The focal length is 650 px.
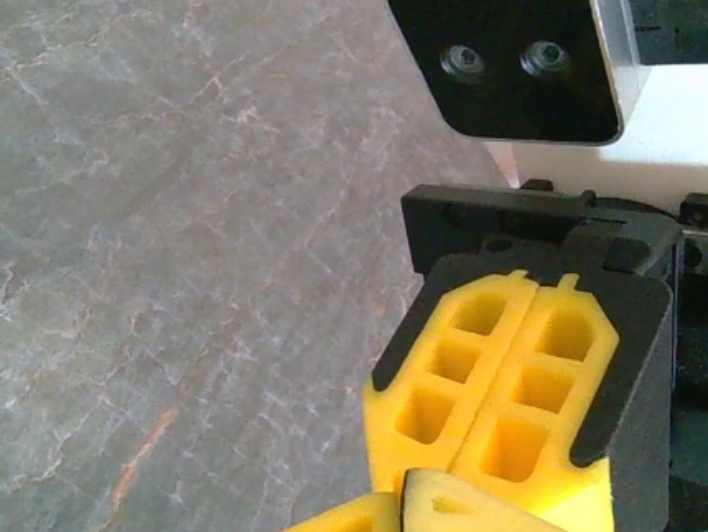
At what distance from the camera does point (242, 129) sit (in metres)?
0.448

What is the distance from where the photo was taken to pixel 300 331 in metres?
0.400

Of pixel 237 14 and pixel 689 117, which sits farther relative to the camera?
pixel 237 14

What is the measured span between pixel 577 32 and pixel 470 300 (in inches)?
2.14

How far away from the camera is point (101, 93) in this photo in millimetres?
375

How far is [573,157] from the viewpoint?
0.503 ft

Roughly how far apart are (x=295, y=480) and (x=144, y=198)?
174mm

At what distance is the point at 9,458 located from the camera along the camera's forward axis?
0.258 metres

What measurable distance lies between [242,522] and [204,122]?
0.246 meters

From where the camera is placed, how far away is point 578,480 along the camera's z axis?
3.89 inches

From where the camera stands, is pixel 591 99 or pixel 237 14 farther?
pixel 237 14

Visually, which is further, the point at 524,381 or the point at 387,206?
the point at 387,206

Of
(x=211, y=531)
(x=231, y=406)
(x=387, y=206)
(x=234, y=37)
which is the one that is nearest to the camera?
(x=211, y=531)

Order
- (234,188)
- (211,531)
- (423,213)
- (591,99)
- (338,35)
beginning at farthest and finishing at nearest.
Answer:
(338,35), (234,188), (211,531), (423,213), (591,99)

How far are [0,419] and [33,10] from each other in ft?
0.757

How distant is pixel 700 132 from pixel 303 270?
316mm

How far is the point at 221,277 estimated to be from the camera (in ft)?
1.231

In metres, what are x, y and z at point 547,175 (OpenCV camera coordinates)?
(0.049, -0.023, 0.162)

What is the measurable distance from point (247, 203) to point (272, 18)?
20.3 centimetres

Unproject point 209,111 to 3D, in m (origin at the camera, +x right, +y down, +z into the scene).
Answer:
(-0.094, -0.102, 0.433)

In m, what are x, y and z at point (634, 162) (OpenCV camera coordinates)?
(0.064, -0.024, 0.145)

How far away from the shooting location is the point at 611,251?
0.127 m

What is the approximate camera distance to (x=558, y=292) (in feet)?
0.406
